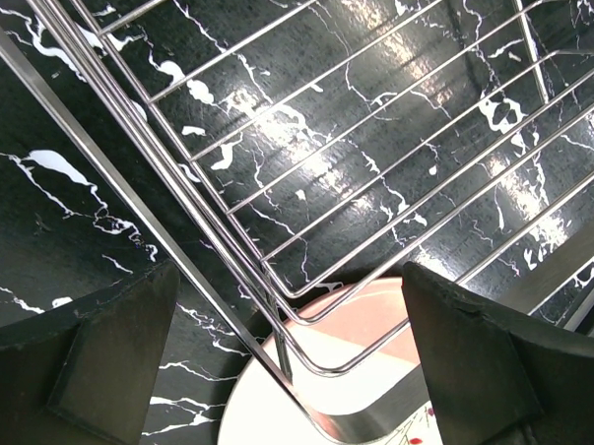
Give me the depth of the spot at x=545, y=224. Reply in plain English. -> Close to 29.2 centimeters.
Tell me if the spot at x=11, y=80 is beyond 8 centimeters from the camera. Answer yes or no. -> yes
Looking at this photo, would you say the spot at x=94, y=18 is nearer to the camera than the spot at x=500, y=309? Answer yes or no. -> no
